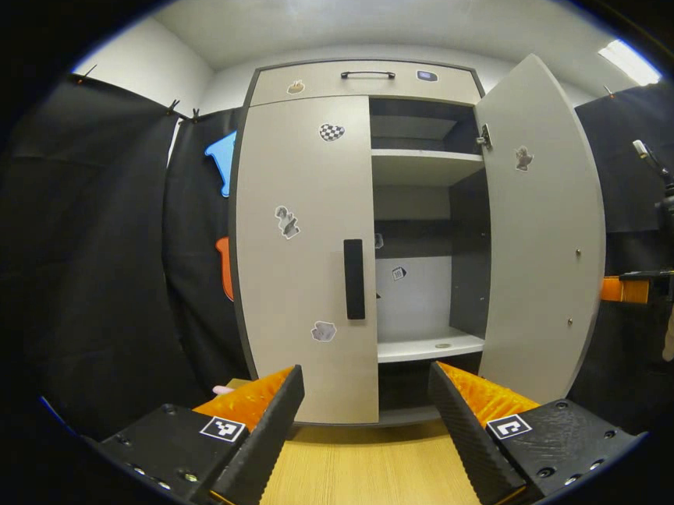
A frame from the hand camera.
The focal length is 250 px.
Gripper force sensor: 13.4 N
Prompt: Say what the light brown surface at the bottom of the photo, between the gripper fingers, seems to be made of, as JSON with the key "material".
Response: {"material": "wood"}

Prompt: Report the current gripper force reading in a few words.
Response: 13.4 N

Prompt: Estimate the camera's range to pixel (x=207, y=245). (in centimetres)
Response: 89.5 cm

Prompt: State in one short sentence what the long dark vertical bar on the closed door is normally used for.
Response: It is a handle used to pull the door open.

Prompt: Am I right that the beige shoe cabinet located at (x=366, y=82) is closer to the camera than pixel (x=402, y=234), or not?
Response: yes

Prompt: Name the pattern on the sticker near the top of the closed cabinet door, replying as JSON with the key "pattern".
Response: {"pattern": "checkered"}

